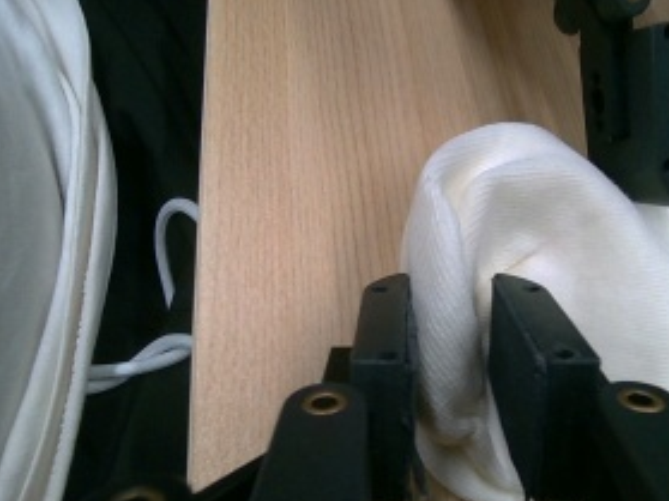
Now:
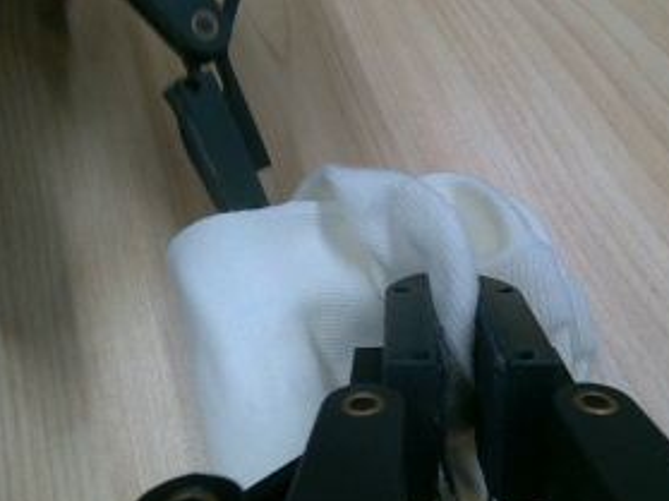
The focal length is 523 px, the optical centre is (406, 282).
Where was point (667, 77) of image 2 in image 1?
out of view
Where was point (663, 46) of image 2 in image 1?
out of view
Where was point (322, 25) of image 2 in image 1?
out of view
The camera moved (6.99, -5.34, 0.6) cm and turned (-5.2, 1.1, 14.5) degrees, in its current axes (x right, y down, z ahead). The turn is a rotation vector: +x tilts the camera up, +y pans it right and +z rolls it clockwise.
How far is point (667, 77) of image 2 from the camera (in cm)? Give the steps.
In image 1: out of view, so can't triangulate
Depth ≈ 16.4 cm
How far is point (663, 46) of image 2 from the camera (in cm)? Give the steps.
In image 1: out of view, so can't triangulate
Depth ≈ 16.9 cm
